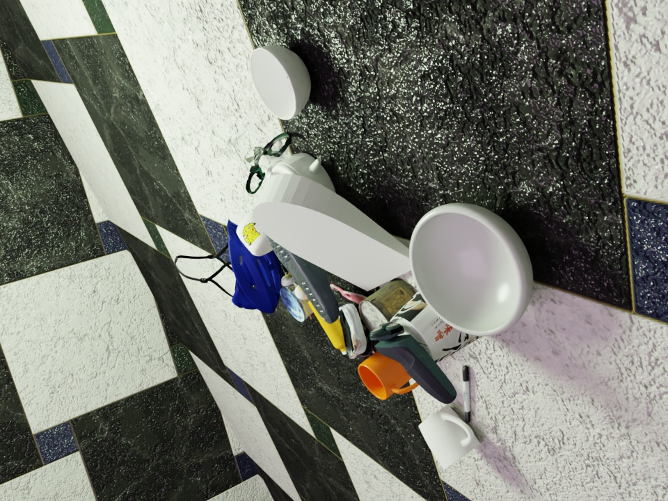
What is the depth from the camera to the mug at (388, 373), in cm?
115.9
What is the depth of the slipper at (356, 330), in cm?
121.7
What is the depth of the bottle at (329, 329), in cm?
136.0
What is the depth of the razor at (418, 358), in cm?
86.5
